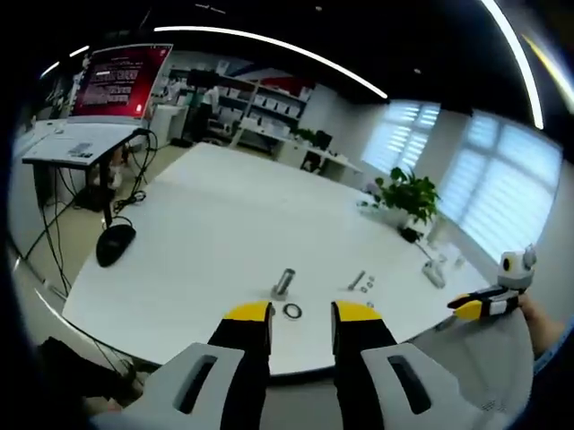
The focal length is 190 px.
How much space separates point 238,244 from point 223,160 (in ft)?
2.088

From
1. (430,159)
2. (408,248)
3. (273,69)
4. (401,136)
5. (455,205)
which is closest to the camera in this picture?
(408,248)

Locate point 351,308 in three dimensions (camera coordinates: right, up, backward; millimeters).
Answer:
(29, -50, -94)

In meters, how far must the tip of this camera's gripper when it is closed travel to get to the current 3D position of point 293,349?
0.203

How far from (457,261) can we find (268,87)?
6.429 meters

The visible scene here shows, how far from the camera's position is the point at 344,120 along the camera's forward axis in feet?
19.902

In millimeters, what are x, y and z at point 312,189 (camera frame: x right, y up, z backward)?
(75, 156, -1026)

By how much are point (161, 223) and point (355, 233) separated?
67.1cm

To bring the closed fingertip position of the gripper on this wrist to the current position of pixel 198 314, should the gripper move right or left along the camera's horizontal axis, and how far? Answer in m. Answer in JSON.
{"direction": "left", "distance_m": 0.153}

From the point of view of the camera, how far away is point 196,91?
321.0cm

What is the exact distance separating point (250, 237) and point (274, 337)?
26.0 cm

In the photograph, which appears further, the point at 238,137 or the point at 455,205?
the point at 238,137

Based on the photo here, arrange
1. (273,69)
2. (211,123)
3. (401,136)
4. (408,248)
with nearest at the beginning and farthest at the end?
1. (408,248)
2. (401,136)
3. (211,123)
4. (273,69)

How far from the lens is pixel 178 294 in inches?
9.76

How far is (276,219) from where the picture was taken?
591mm

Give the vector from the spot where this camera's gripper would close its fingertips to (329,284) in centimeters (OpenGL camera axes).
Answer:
(7.5, -10.5, -29.9)

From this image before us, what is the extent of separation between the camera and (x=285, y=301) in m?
0.335

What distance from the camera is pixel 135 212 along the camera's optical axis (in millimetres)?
338

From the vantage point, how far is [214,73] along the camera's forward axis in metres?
3.207

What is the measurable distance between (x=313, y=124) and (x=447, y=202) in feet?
16.494

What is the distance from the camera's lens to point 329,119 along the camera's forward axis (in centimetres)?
597.6

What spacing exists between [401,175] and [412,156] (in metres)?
3.013

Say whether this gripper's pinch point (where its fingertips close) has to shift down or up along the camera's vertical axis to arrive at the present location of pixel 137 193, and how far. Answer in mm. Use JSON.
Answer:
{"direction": "up", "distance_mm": 121}

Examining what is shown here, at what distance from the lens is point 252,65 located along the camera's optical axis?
178.13 inches

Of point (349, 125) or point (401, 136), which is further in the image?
point (349, 125)

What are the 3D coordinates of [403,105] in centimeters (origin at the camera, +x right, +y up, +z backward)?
(269.7, 292.3, -373.0)

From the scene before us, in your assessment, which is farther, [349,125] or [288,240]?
[349,125]
